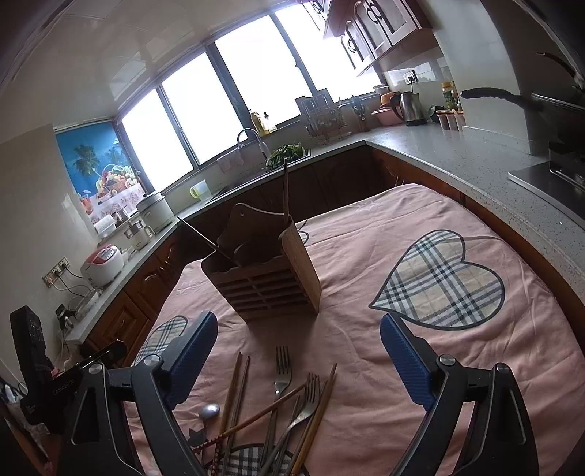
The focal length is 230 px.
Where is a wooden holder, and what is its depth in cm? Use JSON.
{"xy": [275, 280], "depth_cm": 31.8}
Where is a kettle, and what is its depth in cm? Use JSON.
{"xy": [409, 101], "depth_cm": 102.0}
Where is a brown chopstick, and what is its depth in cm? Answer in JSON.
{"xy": [238, 359], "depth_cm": 31.7}
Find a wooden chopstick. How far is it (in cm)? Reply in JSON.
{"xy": [317, 417], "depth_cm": 19.8}
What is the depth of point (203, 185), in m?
1.743
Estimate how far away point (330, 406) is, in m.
0.209
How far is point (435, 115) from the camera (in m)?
0.927
